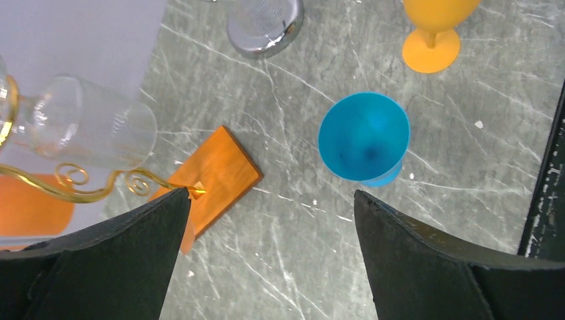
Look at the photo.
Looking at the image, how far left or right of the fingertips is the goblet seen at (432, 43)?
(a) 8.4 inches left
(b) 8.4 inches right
(b) 8.4 inches right
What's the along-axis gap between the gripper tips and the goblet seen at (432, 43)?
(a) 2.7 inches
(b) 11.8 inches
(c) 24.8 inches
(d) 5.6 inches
(b) 11.8 inches
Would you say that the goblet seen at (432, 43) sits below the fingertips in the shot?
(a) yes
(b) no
(b) no
